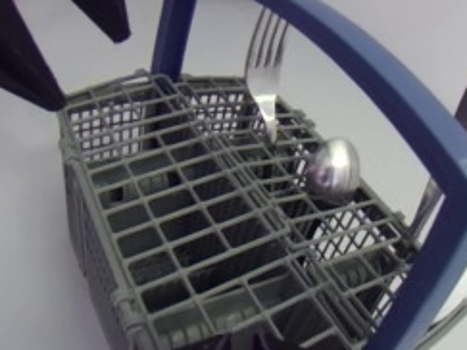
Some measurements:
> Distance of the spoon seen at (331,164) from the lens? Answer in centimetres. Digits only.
21.1
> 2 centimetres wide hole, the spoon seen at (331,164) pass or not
No
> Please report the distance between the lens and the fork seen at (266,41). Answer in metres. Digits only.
0.217
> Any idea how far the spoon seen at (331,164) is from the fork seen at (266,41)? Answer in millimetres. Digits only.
75
